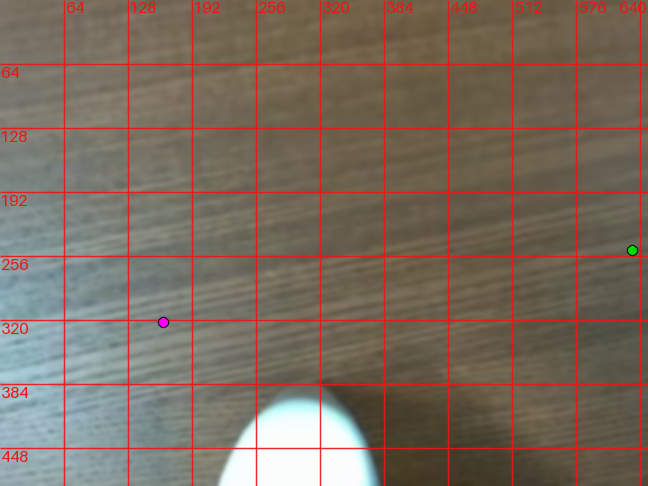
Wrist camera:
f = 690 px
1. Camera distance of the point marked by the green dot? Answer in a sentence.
It's roughly 225 mm from the lens.
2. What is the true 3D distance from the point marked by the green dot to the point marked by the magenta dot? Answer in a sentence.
The distance is about 153 mm.
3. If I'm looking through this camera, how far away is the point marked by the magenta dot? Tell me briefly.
Looks like 221 mm.
